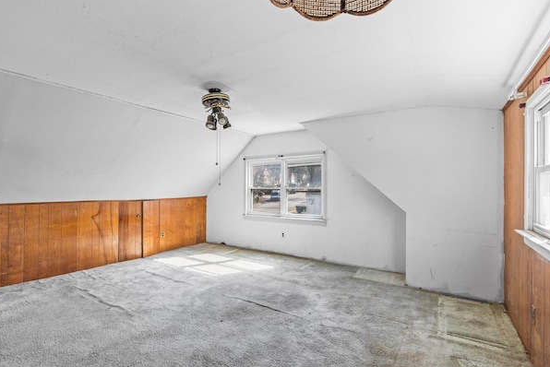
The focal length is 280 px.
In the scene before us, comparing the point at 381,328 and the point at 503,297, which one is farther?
the point at 503,297

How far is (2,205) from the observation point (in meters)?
3.35

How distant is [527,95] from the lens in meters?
2.20

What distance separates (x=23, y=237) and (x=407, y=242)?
4.93 meters

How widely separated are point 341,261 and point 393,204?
3.98ft

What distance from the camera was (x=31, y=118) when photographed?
9.04ft

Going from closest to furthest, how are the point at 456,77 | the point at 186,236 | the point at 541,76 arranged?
the point at 541,76 → the point at 456,77 → the point at 186,236

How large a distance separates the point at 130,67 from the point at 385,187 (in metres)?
3.10

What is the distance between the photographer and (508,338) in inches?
91.0

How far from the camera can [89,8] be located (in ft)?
4.83

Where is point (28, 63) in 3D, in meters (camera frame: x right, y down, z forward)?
(-1.93, -0.94, 2.13)

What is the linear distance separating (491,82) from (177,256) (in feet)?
15.8

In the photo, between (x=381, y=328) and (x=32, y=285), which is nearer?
(x=381, y=328)

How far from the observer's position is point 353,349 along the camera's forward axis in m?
2.12

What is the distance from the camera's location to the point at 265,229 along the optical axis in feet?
17.3

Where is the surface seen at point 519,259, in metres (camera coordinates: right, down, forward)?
(2.11, 0.66, 2.45)

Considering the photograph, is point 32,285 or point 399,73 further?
point 32,285

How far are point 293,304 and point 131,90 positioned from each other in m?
2.77

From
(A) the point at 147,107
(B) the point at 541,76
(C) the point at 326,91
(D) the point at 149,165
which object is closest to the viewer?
(B) the point at 541,76

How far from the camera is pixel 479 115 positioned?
3.13 meters

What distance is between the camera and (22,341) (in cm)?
214

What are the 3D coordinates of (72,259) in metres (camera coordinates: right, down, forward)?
(-2.97, 1.12, 3.97)

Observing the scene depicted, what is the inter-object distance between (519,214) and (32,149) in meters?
4.93
